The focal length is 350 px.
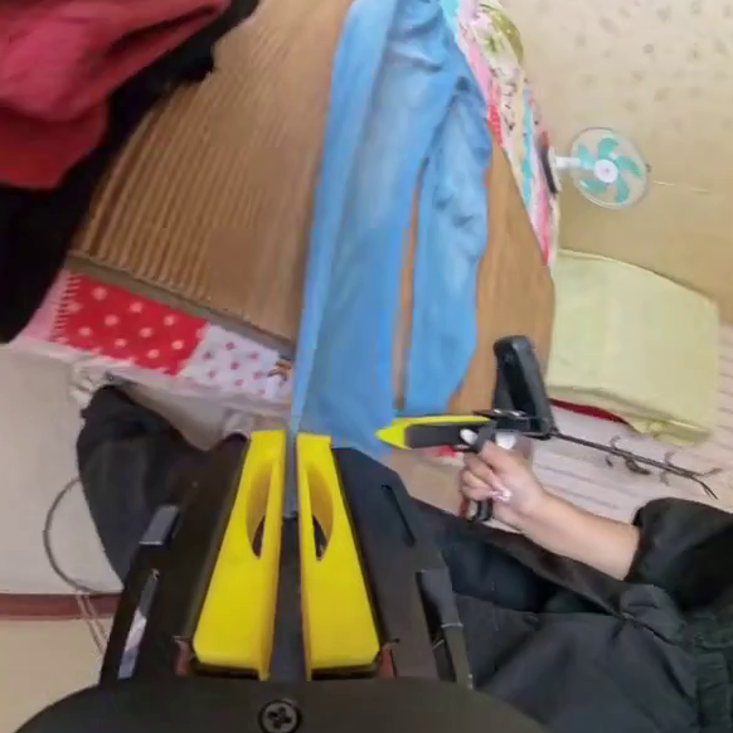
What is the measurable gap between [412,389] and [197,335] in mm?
345

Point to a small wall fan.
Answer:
(603, 168)

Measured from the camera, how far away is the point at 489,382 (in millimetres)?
857

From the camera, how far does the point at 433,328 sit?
57.3cm

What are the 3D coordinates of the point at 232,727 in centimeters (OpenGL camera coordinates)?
(-1.8, -5.3, -3.2)

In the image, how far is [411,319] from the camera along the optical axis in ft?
1.69

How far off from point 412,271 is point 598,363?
6.376 feet

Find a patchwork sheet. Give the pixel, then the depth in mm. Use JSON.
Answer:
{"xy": [166, 335], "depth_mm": 250}

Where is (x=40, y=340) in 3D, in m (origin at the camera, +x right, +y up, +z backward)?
(-0.217, 0.030, -0.177)

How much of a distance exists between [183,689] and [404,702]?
0.122 ft

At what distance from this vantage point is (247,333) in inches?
11.91

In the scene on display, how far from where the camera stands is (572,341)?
6.641 feet

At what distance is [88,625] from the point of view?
2.081 ft

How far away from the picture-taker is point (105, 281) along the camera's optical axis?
19.8cm

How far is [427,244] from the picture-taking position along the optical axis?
545 mm
